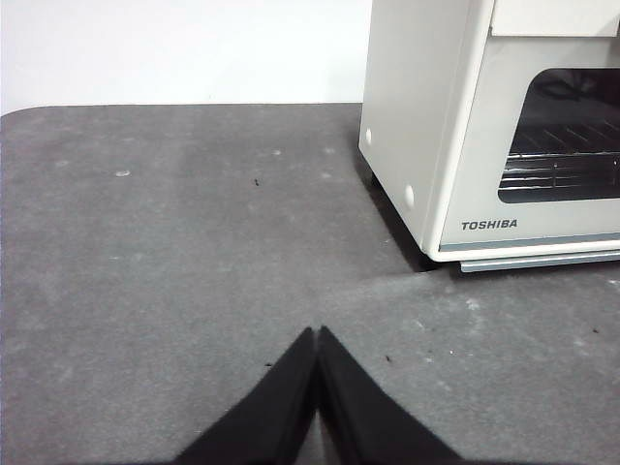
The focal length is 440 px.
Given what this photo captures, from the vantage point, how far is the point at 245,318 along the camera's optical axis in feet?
0.973

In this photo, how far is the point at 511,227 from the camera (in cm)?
30.9

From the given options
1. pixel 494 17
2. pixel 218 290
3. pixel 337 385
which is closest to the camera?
pixel 337 385

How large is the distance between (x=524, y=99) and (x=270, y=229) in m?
0.224

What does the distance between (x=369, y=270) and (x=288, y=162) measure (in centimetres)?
21.7

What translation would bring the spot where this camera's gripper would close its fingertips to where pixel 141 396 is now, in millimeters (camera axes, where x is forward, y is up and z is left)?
(120, -60, 97)

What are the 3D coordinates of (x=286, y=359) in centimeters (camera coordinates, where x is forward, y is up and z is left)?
(10.0, -2.9, 0.7)

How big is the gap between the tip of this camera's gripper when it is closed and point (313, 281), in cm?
20.9

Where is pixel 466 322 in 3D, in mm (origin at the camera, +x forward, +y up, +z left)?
(302, -61, -102)

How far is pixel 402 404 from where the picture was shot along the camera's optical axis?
0.804 ft

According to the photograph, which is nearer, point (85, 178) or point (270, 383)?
point (270, 383)

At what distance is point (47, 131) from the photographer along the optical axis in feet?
1.869

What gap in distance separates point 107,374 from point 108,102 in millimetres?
533

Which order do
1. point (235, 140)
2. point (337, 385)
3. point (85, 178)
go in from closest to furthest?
point (337, 385) < point (85, 178) < point (235, 140)

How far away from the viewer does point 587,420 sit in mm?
240

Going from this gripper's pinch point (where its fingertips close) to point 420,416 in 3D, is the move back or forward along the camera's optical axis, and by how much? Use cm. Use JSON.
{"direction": "forward", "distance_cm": 11.6}

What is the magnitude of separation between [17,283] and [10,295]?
0.54 inches

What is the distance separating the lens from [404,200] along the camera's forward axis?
34.5cm

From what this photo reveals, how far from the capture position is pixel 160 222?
1.295 feet

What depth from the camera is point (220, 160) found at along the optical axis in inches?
20.22

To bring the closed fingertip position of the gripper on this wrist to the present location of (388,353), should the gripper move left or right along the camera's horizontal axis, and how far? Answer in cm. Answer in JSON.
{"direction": "right", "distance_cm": 4.4}

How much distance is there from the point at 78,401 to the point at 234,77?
0.548 meters

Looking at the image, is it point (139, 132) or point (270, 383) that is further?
point (139, 132)

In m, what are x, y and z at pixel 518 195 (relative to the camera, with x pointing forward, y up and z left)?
(0.295, 0.025, -0.134)

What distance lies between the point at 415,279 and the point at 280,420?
0.899 ft

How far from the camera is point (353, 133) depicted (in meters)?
0.601

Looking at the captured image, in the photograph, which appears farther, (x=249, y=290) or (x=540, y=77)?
(x=249, y=290)
